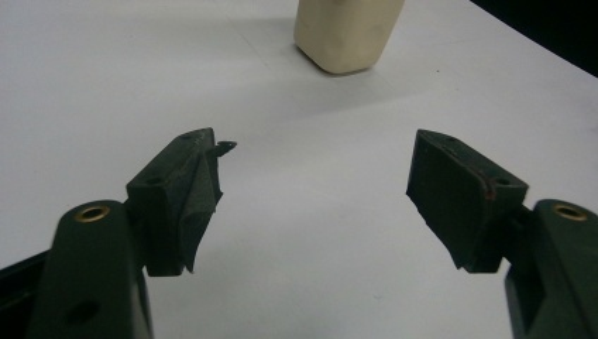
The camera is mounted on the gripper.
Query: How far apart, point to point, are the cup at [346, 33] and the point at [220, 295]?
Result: Roughly 24.1 cm.
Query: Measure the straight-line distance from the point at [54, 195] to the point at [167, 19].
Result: Roughly 23.3 cm.
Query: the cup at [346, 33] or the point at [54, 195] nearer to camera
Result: The point at [54, 195].
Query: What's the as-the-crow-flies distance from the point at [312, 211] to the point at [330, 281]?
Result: Roughly 4.8 cm.
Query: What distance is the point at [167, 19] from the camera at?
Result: Roughly 32.5 cm.
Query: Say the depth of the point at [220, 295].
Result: Roughly 15.8 cm.
